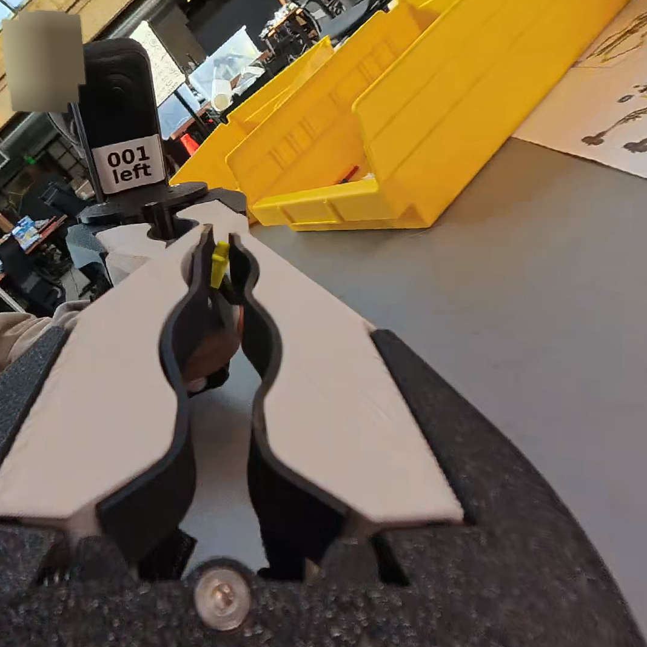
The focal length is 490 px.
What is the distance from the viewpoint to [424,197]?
0.34 meters

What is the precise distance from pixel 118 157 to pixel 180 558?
21.6 cm

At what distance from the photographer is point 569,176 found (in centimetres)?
30.1

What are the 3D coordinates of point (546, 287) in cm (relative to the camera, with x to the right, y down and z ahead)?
(9.7, -1.9, 25.0)

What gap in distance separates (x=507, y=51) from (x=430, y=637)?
38.3 centimetres

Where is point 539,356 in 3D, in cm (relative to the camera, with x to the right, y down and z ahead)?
(8.3, 1.1, 22.4)

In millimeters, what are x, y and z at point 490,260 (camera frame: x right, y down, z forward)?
(85, -37, 287)

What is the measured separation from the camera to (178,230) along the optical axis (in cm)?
21.8

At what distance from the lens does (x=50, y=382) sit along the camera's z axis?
77mm

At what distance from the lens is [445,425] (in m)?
0.08

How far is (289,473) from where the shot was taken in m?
0.07

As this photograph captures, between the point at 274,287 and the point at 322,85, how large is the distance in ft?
1.49

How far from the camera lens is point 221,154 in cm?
74.3

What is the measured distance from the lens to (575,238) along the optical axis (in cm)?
26.3

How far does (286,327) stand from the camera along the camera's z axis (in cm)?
9.8

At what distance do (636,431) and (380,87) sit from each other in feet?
0.71
